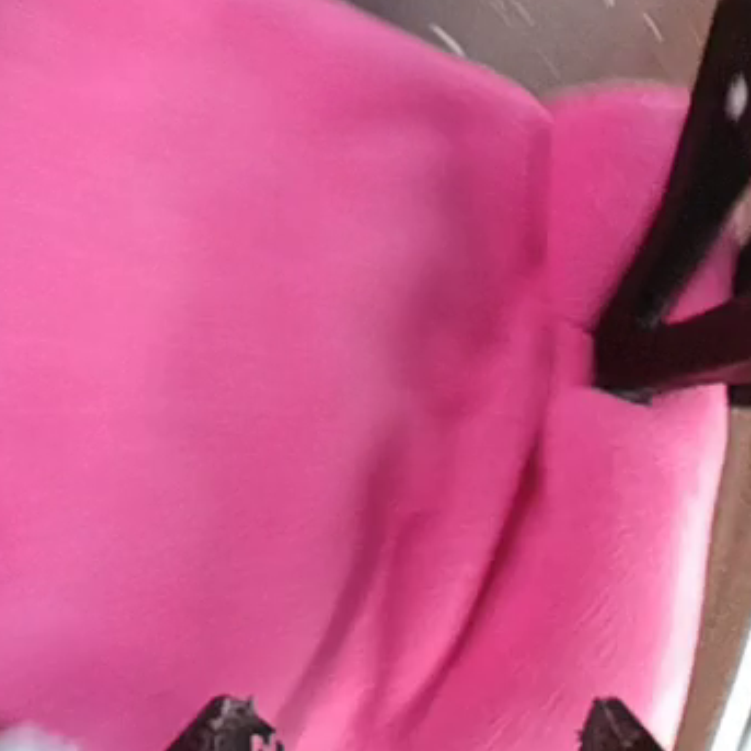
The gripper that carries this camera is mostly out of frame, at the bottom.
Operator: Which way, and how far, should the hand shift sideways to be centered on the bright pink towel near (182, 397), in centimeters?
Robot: left 4 centimeters
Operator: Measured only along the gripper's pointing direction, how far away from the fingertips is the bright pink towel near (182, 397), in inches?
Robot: roughly 2 inches
